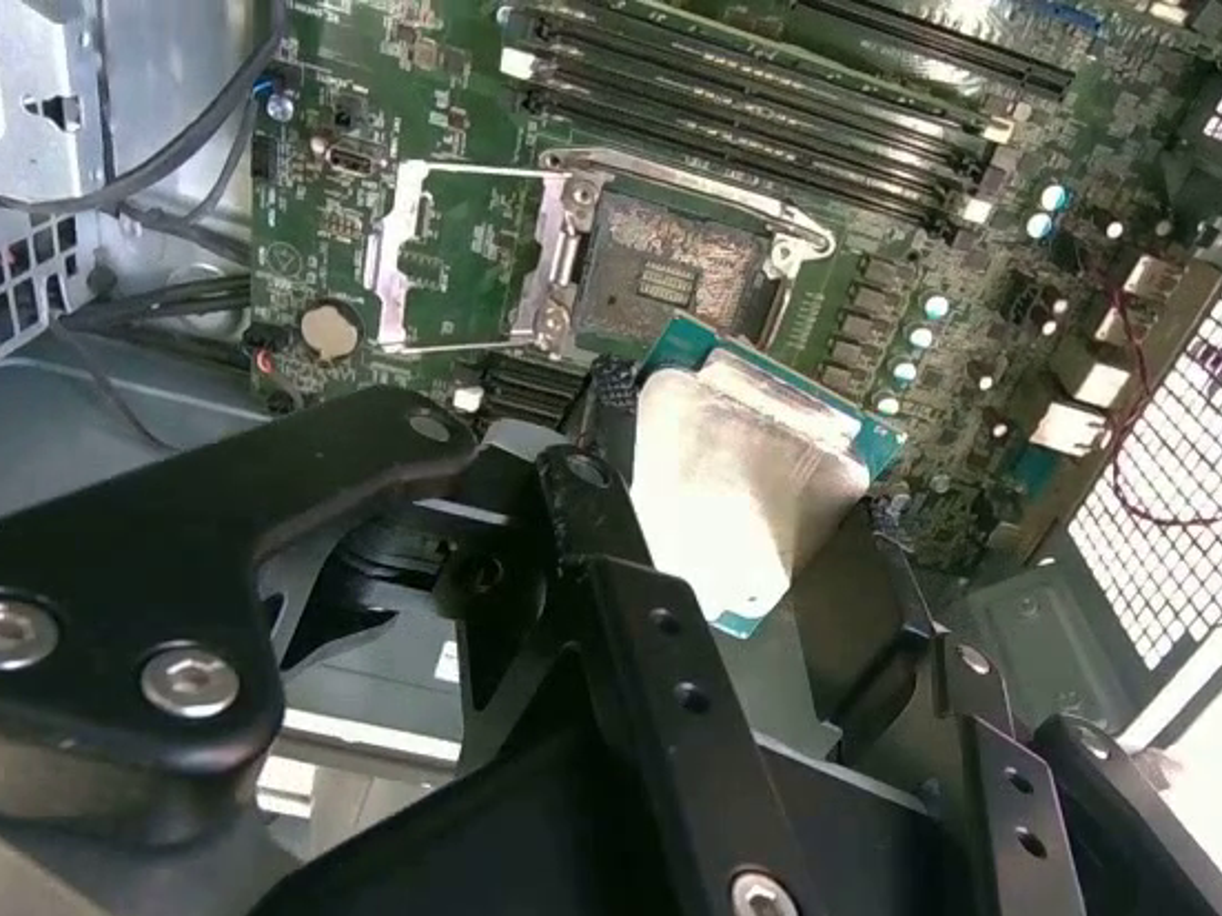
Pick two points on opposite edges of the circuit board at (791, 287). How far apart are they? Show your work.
Actual size ~ 29.9 cm
Edge pixels: (256, 287), (1105, 287)
Apparent size = 1105 - 256 = 849 px
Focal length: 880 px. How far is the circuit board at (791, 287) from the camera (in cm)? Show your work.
Depth = focal length * actual size / apparent size = 880 * 29.9 / 849 = 31.0 cm
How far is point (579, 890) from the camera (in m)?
0.066
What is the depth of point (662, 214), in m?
0.293
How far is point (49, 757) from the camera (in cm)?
5.5
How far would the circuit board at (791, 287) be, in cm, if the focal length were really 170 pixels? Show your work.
Depth = focal length * actual size / apparent size = 170 * 29.9 / 849 = 6.0 cm
